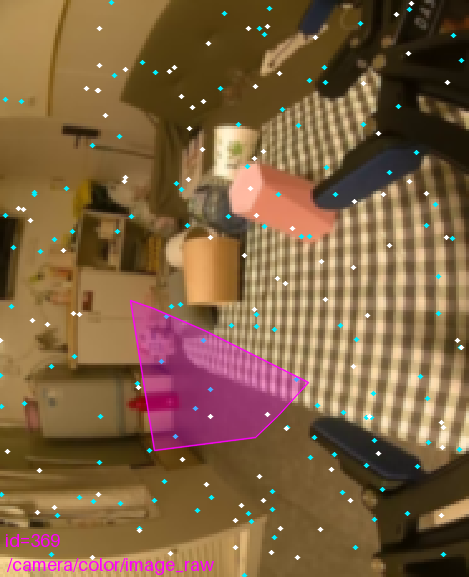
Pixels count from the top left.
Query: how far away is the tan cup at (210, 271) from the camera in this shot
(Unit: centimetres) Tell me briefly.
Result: Close to 35.1 centimetres.
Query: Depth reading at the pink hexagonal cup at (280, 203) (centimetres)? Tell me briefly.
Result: Its depth is about 22.5 centimetres.
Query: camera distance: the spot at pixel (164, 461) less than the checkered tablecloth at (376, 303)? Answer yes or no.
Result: no
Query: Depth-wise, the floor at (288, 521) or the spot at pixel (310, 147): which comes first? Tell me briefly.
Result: The closer one is the spot at pixel (310, 147).
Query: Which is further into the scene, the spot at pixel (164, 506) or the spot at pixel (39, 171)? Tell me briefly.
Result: The spot at pixel (39, 171) is farther.
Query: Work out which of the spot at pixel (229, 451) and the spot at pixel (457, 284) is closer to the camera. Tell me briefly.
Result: I'd say the spot at pixel (457, 284).
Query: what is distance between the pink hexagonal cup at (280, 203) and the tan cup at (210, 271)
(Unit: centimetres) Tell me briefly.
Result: They're about 15.4 centimetres apart.
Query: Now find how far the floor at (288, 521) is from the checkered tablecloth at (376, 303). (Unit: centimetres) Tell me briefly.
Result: It comes to 113.4 centimetres.
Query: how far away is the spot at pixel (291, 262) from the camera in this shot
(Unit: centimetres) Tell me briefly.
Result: Depth: 30.3 centimetres.
